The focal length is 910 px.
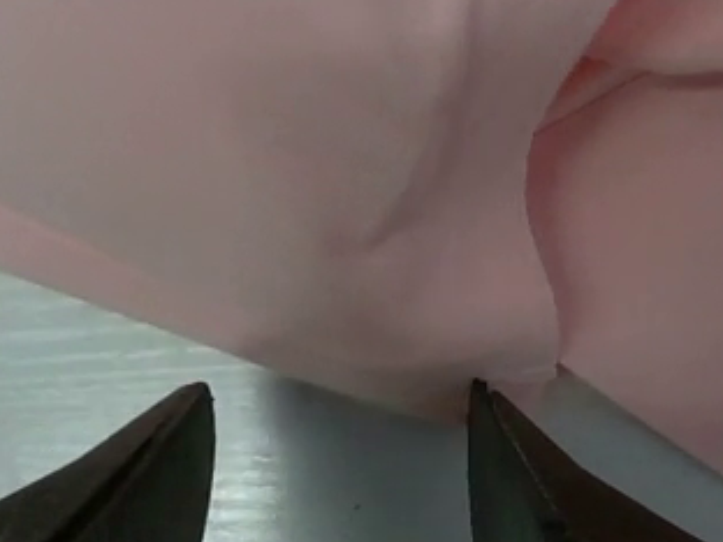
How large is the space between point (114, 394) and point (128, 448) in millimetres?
61

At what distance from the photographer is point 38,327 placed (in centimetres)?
17.4

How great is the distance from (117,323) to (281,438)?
0.038 m

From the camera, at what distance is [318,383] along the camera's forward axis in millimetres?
160

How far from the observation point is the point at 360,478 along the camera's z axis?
16.2 centimetres

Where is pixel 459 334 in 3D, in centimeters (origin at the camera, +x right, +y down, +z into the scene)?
(1.5, 1.0, 14.3)

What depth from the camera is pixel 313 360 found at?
0.154m

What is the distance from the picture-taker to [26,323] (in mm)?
174

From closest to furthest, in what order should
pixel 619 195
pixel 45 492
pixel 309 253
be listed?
pixel 45 492 → pixel 309 253 → pixel 619 195

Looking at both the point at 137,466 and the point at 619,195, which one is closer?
the point at 137,466

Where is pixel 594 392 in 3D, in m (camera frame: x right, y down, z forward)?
(0.039, 0.020, 0.152)

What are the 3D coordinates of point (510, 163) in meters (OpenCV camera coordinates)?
(0.021, -0.015, 0.130)

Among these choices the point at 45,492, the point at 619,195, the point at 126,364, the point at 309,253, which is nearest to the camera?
the point at 45,492

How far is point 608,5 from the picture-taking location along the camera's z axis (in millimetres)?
107

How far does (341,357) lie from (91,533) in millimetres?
68

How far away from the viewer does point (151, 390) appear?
0.557 feet

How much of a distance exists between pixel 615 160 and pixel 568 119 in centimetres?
1.0

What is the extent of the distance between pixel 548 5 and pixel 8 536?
0.261ft

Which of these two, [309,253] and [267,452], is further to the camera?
[267,452]

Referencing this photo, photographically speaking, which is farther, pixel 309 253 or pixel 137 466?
pixel 309 253

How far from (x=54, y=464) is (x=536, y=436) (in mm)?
101

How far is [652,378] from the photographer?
15.0 centimetres

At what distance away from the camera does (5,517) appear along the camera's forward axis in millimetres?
90
